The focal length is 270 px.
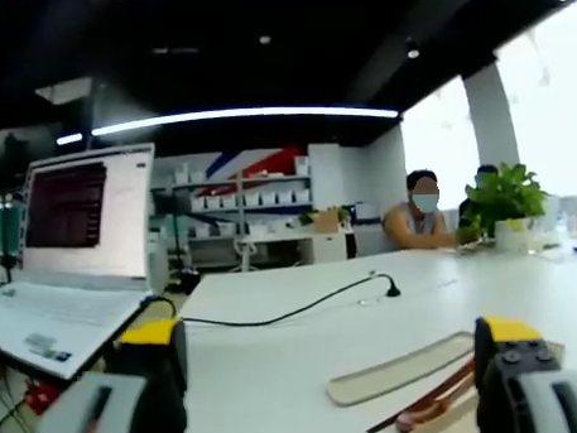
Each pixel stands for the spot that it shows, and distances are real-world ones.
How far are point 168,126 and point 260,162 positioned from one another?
2049 millimetres

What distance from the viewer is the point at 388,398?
0.237 meters

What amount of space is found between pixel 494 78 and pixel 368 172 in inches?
142.90

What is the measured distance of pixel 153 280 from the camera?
10.383 ft

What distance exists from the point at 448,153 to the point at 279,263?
299.6cm

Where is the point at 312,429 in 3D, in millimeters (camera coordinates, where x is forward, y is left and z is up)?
(206, -13, -219)

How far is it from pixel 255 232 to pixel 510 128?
335.2 centimetres

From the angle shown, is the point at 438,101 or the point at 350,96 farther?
the point at 350,96

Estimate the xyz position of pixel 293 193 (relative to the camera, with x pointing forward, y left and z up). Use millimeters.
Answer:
(5310, -99, 455)

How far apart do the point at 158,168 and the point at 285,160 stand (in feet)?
8.984

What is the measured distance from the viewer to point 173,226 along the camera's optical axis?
12.879ft

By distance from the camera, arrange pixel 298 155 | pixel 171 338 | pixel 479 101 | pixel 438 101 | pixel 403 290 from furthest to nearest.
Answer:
pixel 298 155 > pixel 438 101 > pixel 479 101 > pixel 403 290 > pixel 171 338

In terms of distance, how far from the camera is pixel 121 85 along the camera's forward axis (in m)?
2.570

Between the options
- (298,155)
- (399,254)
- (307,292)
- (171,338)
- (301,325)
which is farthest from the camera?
(298,155)

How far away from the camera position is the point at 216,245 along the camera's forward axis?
4985mm

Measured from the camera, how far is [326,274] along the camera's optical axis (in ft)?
3.133

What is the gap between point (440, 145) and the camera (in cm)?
332.0

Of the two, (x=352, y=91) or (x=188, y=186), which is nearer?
(x=352, y=91)

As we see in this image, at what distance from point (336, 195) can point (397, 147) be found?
1.602 m

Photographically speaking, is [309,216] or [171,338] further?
[309,216]

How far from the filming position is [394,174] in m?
4.656

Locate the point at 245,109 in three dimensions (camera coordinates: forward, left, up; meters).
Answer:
(3.783, 0.699, 1.617)

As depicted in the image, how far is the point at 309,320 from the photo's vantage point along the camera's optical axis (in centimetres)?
53.1
